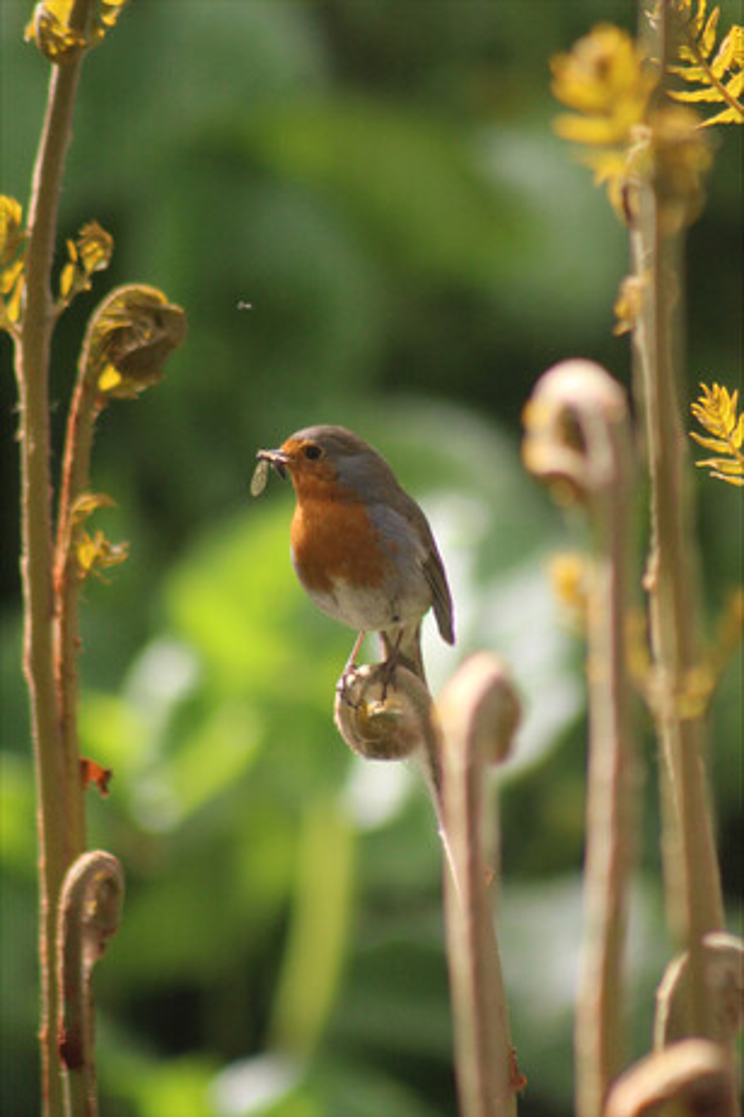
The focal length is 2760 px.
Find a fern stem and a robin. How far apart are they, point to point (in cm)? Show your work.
Fern stem: at (68, 569), depth ≈ 127.1 cm
Robin: at (361, 542), depth ≈ 130.2 cm
Offset across the image ≈ 13.5 cm
Depth offset = 130.2 - 127.1 = 3.1 cm
Distance = √(offset across the image² + depth offset²) = √(13.5² + 3.1²) = 13.9 cm
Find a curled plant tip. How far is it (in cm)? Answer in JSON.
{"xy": [80, 958], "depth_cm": 121.3}
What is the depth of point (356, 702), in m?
1.273
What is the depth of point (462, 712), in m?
1.012
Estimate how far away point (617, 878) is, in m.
1.016
